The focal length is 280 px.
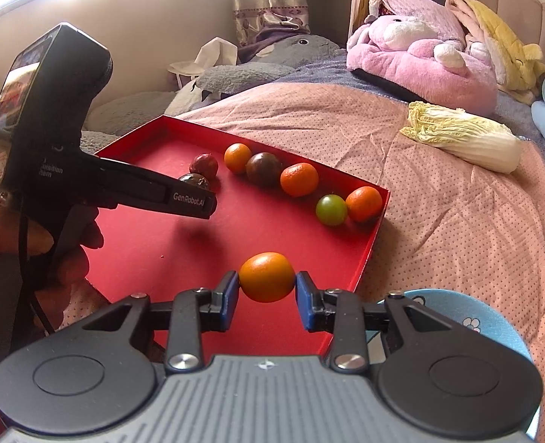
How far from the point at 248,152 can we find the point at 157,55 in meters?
1.16

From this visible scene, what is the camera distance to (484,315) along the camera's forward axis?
0.18m

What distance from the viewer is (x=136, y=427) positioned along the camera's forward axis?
0.114 ft

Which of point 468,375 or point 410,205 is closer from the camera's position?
point 468,375

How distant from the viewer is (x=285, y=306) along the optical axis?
8.51 inches

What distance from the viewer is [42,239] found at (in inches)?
3.87

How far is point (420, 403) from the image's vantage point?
40 mm

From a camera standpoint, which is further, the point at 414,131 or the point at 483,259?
the point at 414,131

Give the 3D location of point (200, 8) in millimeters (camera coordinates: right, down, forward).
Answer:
(-366, -1084, 1097)

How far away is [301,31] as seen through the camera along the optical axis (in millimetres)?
1188

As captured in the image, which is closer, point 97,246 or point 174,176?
point 97,246

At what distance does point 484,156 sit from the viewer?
0.33 m

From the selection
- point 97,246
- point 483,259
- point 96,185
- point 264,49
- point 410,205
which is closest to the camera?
point 96,185

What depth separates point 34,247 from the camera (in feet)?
0.31

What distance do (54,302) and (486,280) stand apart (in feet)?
1.17

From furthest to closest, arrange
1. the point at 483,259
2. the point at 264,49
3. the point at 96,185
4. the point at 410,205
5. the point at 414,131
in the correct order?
the point at 264,49, the point at 414,131, the point at 410,205, the point at 483,259, the point at 96,185

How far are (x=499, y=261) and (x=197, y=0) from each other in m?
1.55

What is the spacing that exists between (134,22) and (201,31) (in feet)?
1.28

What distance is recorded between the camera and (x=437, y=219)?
0.28 metres

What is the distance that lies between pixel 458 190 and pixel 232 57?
3.762 ft

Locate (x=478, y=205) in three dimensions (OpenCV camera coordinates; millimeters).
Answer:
(267, -18, 294)

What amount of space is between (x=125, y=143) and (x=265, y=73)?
0.68 metres

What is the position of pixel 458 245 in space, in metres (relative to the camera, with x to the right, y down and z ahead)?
(0.200, 0.028, 0.255)
